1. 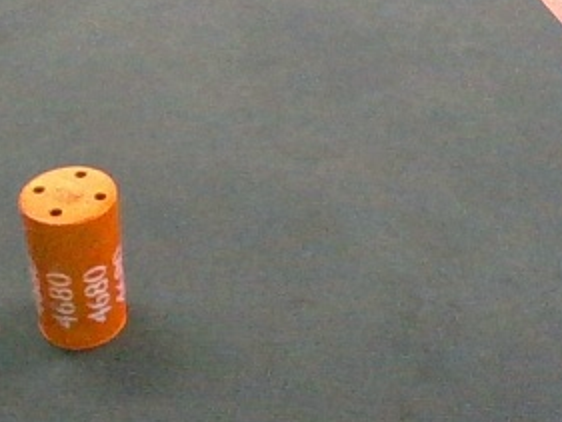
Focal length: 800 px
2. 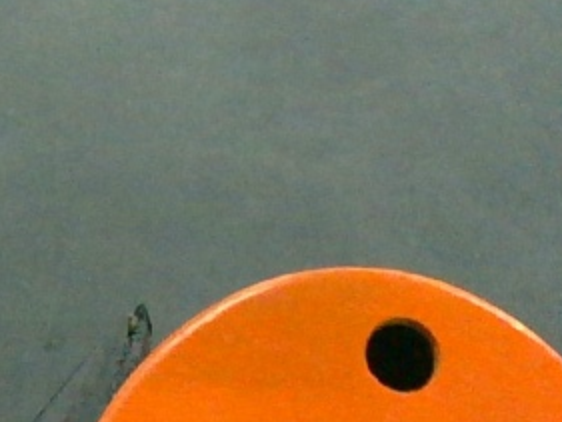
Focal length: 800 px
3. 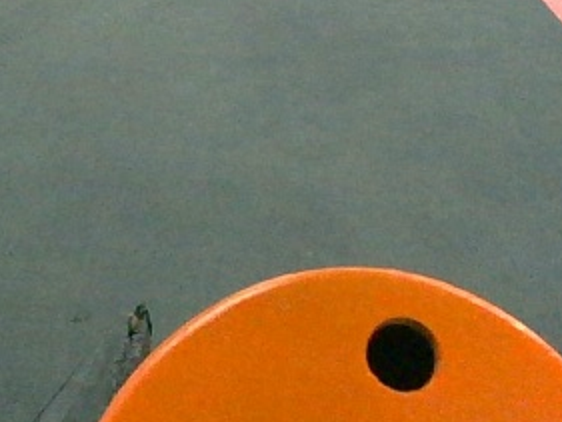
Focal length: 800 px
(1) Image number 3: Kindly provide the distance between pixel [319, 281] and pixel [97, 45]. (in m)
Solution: 0.692 m.
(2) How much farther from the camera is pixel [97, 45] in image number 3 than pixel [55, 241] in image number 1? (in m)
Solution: 0.363 m.
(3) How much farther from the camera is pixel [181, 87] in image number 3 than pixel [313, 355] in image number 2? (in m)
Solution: 0.587 m.
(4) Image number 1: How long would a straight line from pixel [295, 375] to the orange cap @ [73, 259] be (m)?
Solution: 0.121 m.
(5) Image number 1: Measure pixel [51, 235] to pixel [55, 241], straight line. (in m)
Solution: 0.003 m.
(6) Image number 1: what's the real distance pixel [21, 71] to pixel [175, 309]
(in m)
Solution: 0.334 m.
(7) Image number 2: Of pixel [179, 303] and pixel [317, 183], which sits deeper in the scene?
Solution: Pixel [317, 183].
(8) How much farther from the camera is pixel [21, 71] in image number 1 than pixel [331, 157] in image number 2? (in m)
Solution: 0.139 m.
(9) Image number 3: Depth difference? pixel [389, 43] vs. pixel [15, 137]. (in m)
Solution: 0.193 m.
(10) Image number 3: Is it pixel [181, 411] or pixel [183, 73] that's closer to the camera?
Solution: Pixel [181, 411].
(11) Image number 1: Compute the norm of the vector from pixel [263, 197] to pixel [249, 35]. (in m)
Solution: 0.282 m.
